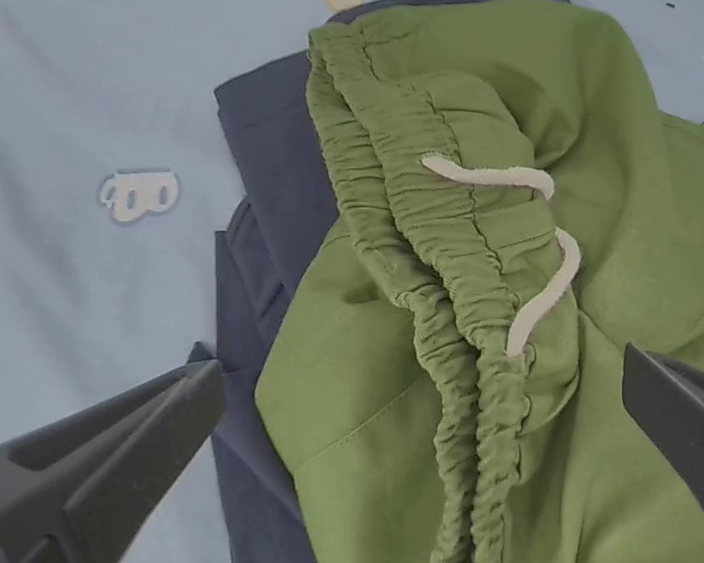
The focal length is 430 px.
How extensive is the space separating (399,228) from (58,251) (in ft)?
0.635

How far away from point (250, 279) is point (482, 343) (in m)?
0.118

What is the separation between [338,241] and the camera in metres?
0.176

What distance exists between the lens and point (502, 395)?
12.1 centimetres

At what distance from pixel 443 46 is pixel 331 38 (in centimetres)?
6.4

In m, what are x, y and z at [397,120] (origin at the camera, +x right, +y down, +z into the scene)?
(0.017, -0.061, 0.156)

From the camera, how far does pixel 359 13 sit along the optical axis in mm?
235

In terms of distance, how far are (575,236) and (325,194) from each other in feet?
0.387

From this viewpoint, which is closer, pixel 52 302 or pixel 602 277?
pixel 602 277

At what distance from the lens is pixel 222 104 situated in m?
0.234

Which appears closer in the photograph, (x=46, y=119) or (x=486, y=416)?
(x=486, y=416)

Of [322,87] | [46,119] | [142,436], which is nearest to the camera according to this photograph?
[142,436]

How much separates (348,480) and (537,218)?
11.2 cm

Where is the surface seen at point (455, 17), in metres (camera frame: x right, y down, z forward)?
(0.052, -0.135, 0.190)

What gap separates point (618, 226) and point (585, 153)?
1.62 inches

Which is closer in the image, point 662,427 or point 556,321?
point 662,427

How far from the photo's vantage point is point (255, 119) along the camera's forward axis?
22.8 centimetres

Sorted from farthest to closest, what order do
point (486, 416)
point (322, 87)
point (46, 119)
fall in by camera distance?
point (46, 119), point (322, 87), point (486, 416)

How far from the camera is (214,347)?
20.3 centimetres

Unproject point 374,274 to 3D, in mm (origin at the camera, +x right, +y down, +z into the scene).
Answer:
(7, -2, 141)

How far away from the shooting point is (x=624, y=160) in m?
0.155

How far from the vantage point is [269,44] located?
0.838 feet

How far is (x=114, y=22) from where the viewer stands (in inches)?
10.76
